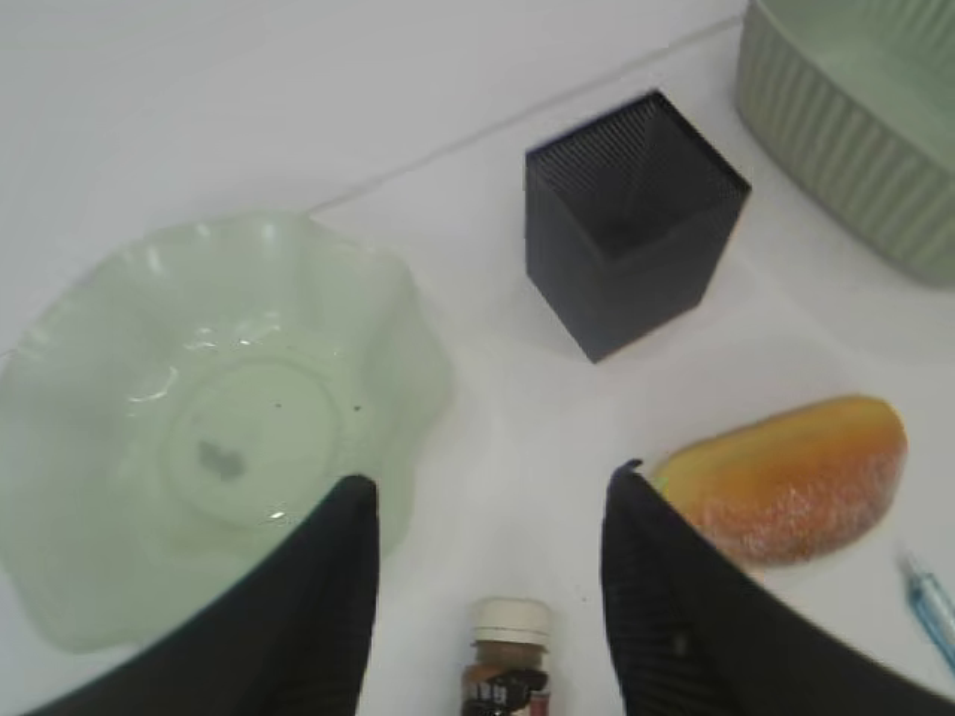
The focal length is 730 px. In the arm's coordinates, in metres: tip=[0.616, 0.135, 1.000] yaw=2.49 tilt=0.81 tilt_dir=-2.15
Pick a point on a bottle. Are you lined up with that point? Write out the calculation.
Bottle: at (505, 682)
Spot straight below the gripper: (517, 619)
Error right in the picture ~ -0.005 m
Error up in the picture ~ -0.023 m
Picture right, in the arm's axes = (cos(yaw), sin(yaw)) = (cos(2.49), sin(2.49)) = (-0.795, 0.606)
Picture up, in the arm's axes = (-sin(yaw), cos(yaw)) = (-0.606, -0.795)
Move = error right * picture right + error up * picture up = -0.005 * (-0.795, 0.606) + (-0.023) * (-0.606, -0.795) = (0.018, 0.015) m
New position = tip + move = (0.616, 0.135) + (0.018, 0.015) = (0.634, 0.150) m
Length of the move = sqrt(0.018**2 + 0.015**2) = 0.023 m
Lined up (within 0.02 m)? 0.023 >= 0.02, so no
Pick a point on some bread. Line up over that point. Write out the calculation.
Bread: at (781, 491)
Spot straight below the gripper: (517, 619)
Error right in the picture ~ 0.108 m
Error up in the picture ~ 0.048 m
Picture right, in the arm's axes = (cos(yaw), sin(yaw)) = (cos(2.49), sin(2.49)) = (-0.795, 0.606)
Picture up, in the arm's axes = (-sin(yaw), cos(yaw)) = (-0.606, -0.795)
Move = error right * picture right + error up * picture up = 0.108 * (-0.795, 0.606) + 0.048 * (-0.606, -0.795) = (-0.115, 0.027) m
New position = tip + move = (0.616, 0.135) + (-0.115, 0.027) = (0.501, 0.162) m
Length of the move = sqrt((-0.115)**2 + 0.027**2) = 0.118 m
Lined up before moving (within 0.02 m)? 0.118 >= 0.02, so no
